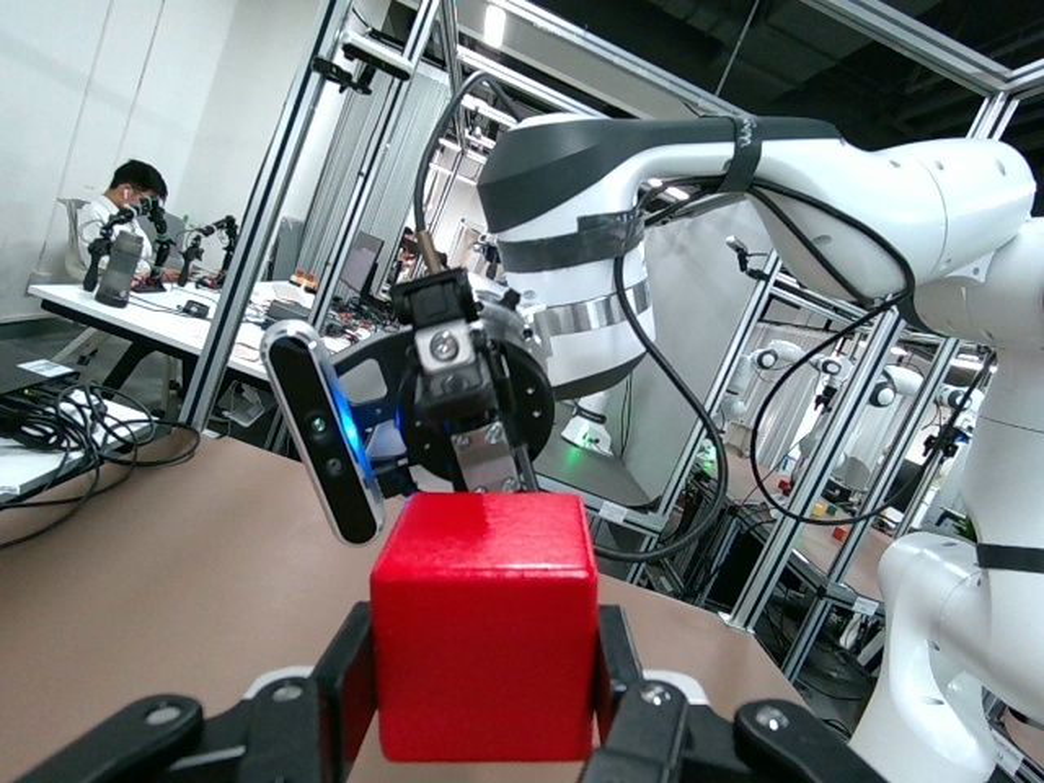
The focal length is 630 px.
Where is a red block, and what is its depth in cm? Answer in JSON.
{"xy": [483, 579], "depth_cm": 13.9}
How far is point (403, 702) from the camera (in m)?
0.14
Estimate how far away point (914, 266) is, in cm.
45.4
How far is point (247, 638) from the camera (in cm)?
69.8
